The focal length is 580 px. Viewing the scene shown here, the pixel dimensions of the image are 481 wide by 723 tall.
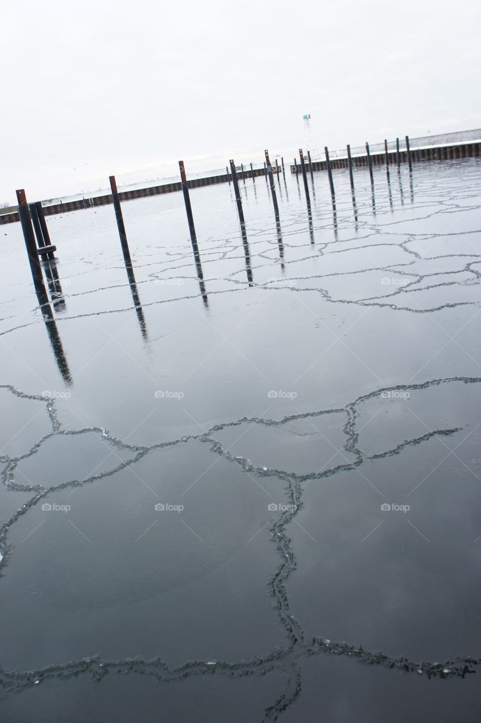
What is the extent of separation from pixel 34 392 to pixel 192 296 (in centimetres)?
275

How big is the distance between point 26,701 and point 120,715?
33 cm

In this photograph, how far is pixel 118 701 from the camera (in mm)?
1758

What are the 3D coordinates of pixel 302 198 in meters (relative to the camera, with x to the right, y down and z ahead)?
(2.18, -5.71, 20.45)

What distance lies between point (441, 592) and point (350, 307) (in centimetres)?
354

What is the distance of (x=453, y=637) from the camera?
1768 millimetres

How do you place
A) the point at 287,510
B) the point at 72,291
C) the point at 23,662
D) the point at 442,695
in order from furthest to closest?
the point at 72,291 → the point at 287,510 → the point at 23,662 → the point at 442,695

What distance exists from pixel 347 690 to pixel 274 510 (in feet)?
2.96

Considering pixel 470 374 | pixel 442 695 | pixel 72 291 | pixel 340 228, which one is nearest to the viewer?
pixel 442 695

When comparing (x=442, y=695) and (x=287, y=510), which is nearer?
(x=442, y=695)

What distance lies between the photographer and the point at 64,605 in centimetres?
216

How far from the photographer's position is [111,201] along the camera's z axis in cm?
5338

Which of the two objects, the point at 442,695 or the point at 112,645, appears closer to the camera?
the point at 442,695

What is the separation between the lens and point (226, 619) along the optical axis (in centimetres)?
198

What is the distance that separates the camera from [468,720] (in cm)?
153

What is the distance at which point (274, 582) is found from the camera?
82.9 inches

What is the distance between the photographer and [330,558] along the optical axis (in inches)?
85.9

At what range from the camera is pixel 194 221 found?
16938mm

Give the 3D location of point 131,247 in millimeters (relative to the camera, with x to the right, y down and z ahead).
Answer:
(-2361, -2465, 12641)

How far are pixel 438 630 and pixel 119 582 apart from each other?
1.16m

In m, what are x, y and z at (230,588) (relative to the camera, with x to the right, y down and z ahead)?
(-0.03, 0.82, 2.11)

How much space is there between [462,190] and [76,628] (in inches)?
529

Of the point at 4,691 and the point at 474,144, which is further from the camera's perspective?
the point at 474,144
